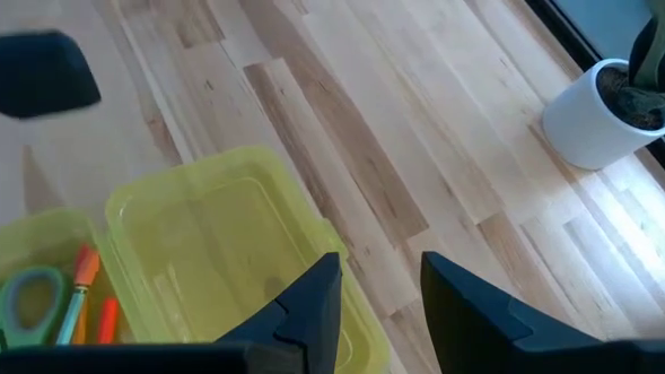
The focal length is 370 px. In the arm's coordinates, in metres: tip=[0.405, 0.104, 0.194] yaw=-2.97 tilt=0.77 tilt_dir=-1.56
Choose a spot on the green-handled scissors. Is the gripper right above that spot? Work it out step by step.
Green-handled scissors: at (1, 318)
Spot straight below the gripper: (324, 325)
Offset right in the image ≈ -0.223 m
Offset up in the image ≈ -0.002 m
Image right, in the arm's axes = (cos(yaw), sin(yaw)) = (cos(-2.97), sin(-2.97)) = (-0.985, -0.171)
Image up, in the arm's axes = (-sin(yaw), cos(yaw)) = (0.171, -0.985)
Move = offset right * image right + offset up * image up = -0.223 * (-0.985, -0.171) + (-0.002) * (0.171, -0.985) = (0.219, 0.040) m
New position = tip + move = (0.405, 0.104) + (0.219, 0.040) = (0.624, 0.144) m
Distance to move = sqrt(0.219^2 + 0.040^2) = 0.223 m
Lined up (within 0.02 m)? 0.223 >= 0.02, so no
